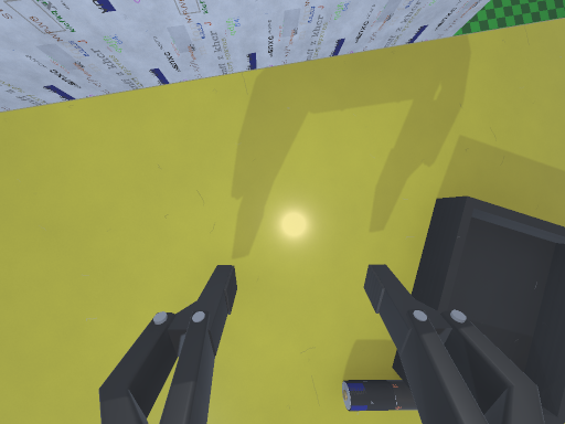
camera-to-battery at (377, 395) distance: 122 millimeters
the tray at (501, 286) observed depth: 140 millimeters
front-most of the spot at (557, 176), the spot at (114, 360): the spot at (114, 360)
